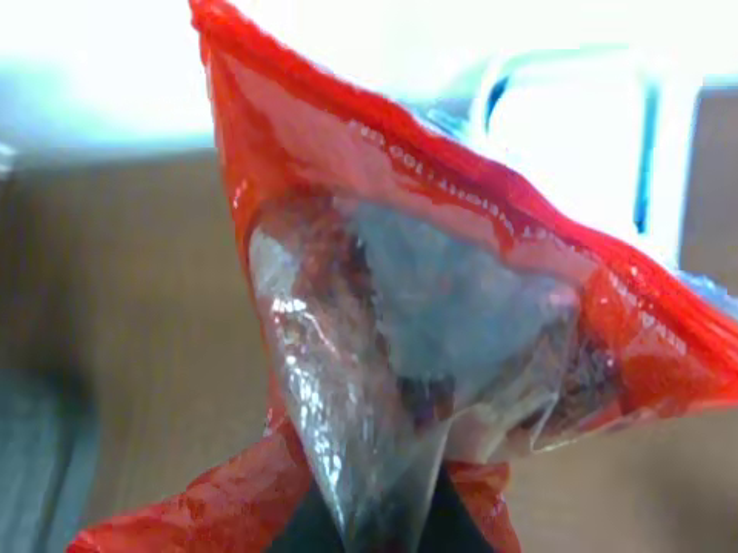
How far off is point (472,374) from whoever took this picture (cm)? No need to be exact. 8 centimeters or so.
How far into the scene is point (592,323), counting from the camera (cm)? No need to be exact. 9 centimeters.
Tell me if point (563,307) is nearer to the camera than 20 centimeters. Yes.
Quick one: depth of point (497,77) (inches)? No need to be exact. The camera is 9 inches from point (497,77).
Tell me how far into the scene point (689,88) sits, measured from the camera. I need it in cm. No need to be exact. 20 centimeters from the camera.
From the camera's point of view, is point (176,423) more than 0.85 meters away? No.
